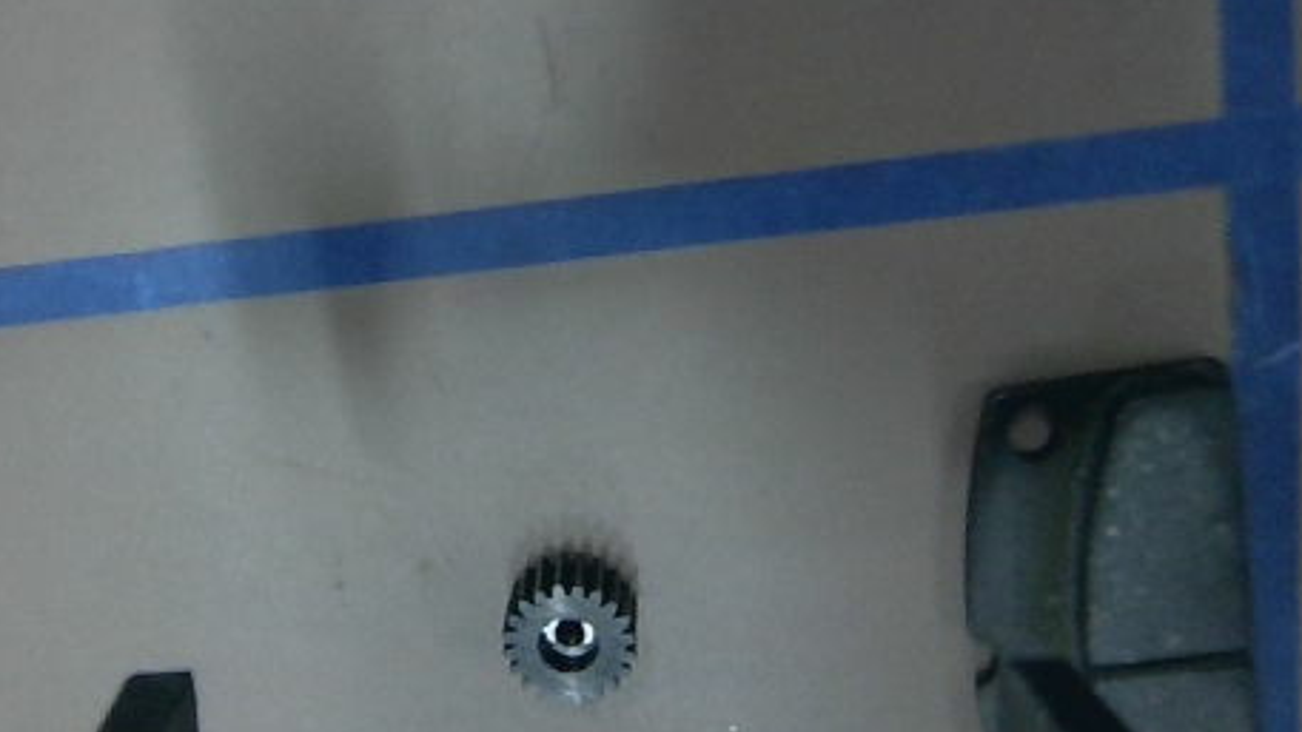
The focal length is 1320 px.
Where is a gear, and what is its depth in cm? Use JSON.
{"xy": [571, 622], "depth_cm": 21.6}
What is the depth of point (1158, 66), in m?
0.19
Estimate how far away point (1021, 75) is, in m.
0.19
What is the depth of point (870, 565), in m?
0.21
